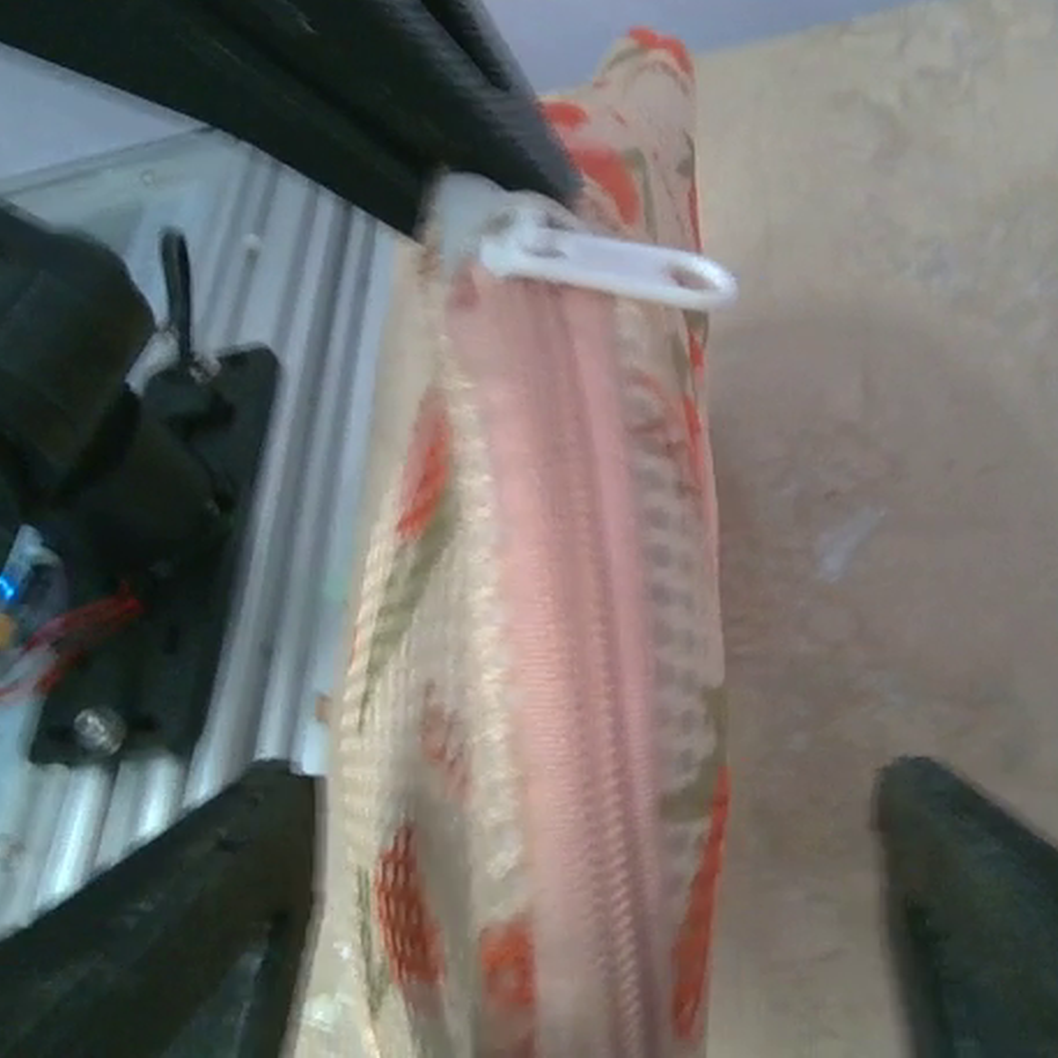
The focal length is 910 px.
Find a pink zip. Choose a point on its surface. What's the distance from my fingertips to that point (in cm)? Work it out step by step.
Where the fingertips would meet: pixel (599, 812), depth: about 9.6 cm
Pink zip: pixel (533, 346), depth: about 7.5 cm
Forward = object depth - fingertip depth = 7.5 - 9.6 = -2.1 cm
Right of the fingertips: about -0.6 cm
Down from the fingertips: about -4.6 cm
Distance = sqrt(forward^2 + right^2 + down^2) = sqrt((-2.1)^2 + (-0.6)^2 + (-4.6)^2) = 5.1 cm
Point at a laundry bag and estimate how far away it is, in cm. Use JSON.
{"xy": [529, 813], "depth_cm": 6.5}
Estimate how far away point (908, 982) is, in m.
0.087
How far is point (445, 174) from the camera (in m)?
0.103
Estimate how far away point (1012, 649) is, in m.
0.277
